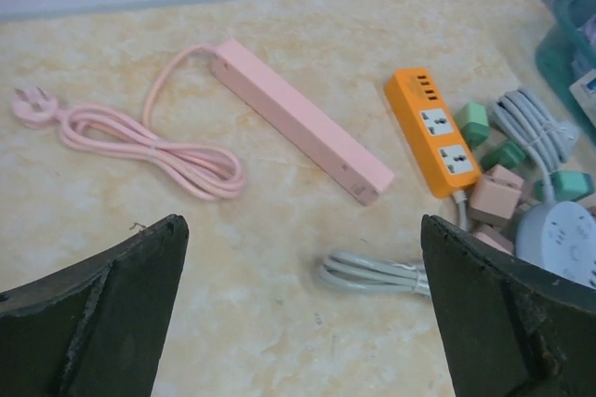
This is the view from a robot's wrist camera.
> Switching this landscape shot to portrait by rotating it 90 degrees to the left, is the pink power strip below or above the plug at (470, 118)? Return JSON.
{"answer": "below"}
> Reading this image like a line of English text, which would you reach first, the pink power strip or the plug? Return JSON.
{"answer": "the pink power strip"}
